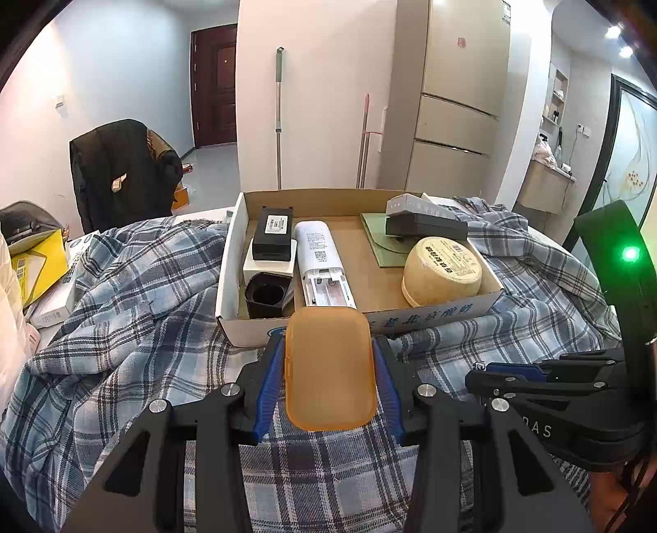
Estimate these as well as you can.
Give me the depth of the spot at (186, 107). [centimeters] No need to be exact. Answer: 275 cm
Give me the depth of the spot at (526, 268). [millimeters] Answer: 283 mm
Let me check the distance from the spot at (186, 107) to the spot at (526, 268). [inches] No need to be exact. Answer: 170 in
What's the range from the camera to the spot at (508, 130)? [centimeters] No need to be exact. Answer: 112 cm
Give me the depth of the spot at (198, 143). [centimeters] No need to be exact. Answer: 333 cm
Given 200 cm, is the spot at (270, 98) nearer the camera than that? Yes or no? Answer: yes
